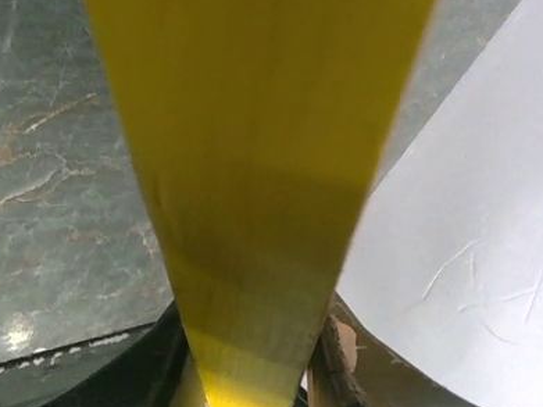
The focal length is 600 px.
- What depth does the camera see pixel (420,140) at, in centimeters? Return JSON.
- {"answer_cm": 82}
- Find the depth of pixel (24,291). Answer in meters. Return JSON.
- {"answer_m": 0.31}
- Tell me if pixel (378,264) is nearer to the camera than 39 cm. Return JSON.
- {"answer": false}
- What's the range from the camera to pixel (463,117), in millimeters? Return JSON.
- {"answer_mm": 802}
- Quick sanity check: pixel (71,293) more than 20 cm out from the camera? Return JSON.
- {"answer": true}
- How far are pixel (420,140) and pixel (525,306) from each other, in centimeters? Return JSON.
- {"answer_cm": 26}
